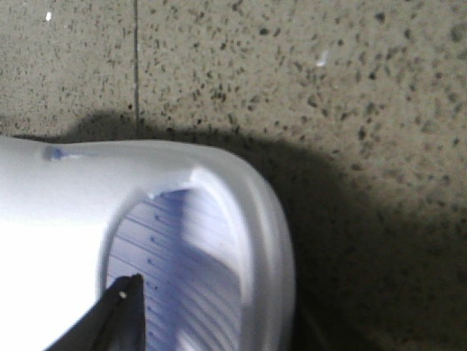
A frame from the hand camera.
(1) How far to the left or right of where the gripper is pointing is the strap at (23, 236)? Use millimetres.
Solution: 62 left
